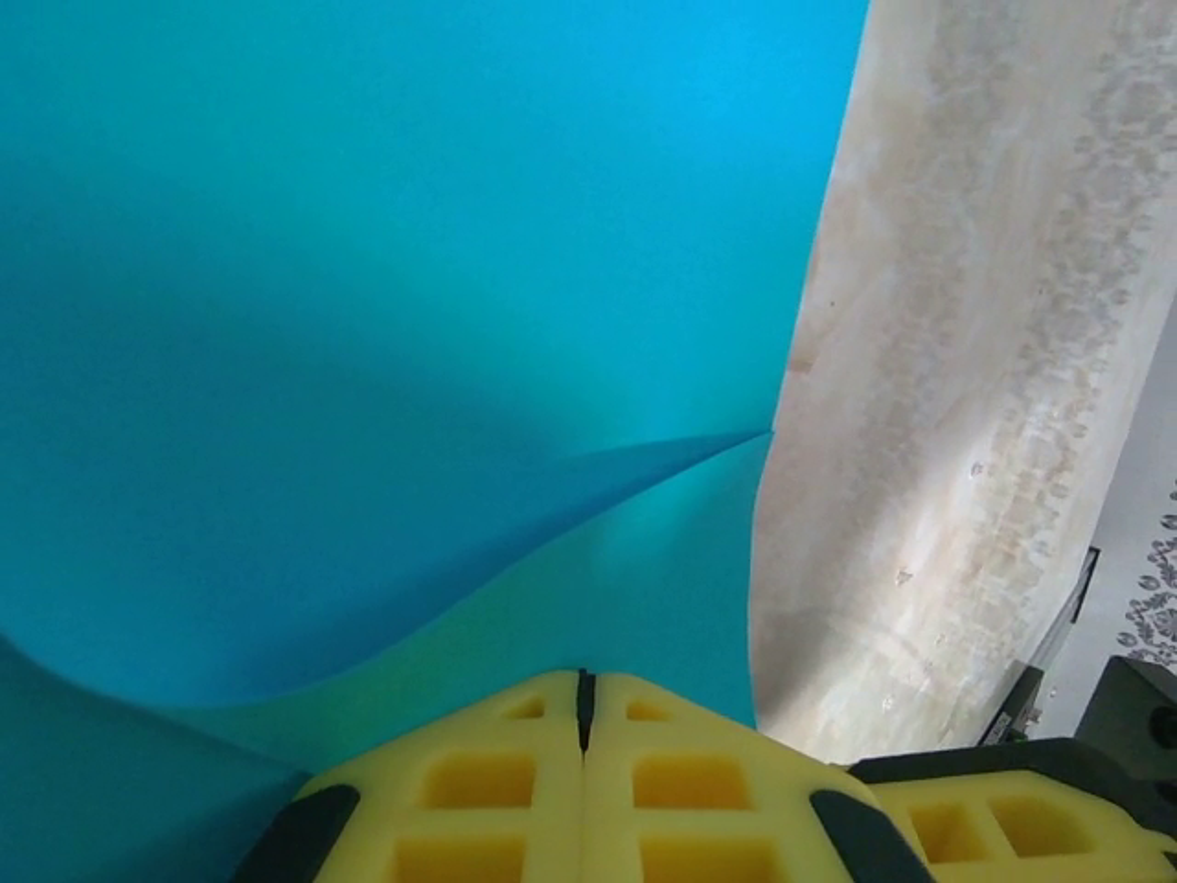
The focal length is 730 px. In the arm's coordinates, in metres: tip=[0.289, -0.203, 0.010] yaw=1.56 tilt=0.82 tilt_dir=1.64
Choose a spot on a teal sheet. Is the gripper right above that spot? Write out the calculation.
Teal sheet: at (398, 302)
Going straight down, the gripper lands at: (572, 705)
Error right in the image ~ -0.022 m
Error up in the image ~ 0.056 m
Image right, in the arm's axes = (cos(yaw), sin(yaw)) = (cos(1.56), sin(1.56)) = (0.011, 1.000)
Image up, in the arm's axes = (-sin(yaw), cos(yaw)) = (-1.000, 0.011)
Move = error right * image right + error up * image up = -0.022 * (0.011, 1.000) + 0.056 * (-1.000, 0.011) = (-0.056, -0.021) m
New position = tip + move = (0.289, -0.203) + (-0.056, -0.021) = (0.233, -0.224) m
Length of the move = sqrt((-0.056)**2 + (-0.021)**2) = 0.060 m
Lined up (within 0.02 m)? 0.060 >= 0.02, so no
